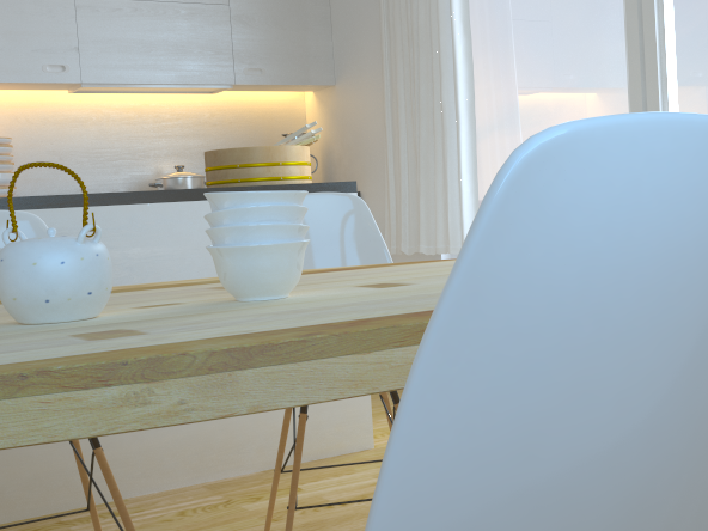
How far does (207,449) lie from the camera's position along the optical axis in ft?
11.4

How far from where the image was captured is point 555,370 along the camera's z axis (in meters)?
0.70

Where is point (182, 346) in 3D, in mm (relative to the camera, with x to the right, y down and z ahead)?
(-166, 78, 1040)

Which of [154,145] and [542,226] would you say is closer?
[542,226]

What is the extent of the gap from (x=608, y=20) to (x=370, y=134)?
179cm

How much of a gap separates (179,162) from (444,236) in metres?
1.77

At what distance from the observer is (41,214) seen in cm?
320

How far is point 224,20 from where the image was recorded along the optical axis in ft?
18.4

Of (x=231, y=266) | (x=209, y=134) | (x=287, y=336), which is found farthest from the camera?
(x=209, y=134)

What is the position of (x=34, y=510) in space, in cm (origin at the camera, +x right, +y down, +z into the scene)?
(-95, 73, 320)

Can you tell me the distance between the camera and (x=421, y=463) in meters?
0.70

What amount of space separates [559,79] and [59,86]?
2.50m

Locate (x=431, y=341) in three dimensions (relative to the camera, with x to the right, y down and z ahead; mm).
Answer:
(50, 49, 677)

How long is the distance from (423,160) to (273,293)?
3.52 meters

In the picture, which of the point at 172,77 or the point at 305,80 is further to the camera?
the point at 305,80

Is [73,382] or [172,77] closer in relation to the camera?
[73,382]

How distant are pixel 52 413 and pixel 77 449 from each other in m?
1.52

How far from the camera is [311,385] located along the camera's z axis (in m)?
1.05

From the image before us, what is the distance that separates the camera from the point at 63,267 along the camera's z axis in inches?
53.9

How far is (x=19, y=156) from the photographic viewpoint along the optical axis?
550 centimetres

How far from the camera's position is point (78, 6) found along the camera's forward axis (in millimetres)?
5247

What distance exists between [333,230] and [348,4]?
3.23m

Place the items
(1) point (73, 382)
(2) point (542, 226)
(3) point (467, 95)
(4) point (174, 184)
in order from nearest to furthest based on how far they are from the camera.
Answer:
(2) point (542, 226)
(1) point (73, 382)
(3) point (467, 95)
(4) point (174, 184)
